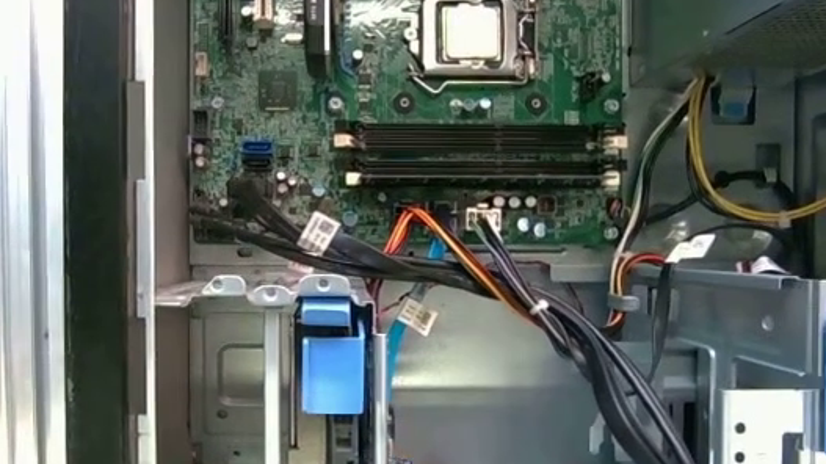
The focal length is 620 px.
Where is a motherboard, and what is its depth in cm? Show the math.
Location: (406, 35)
Edges: (195, 60), (621, 60)
Size in the image = 621 - 195 = 426 px
Physical size ≈ 24.3 cm
Depth = focal length * physical size / size in the image = 620 * 24.3 / 426 = 35.4 cm
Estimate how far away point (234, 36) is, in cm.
34.8
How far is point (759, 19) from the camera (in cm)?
25.4
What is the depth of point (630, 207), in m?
0.350
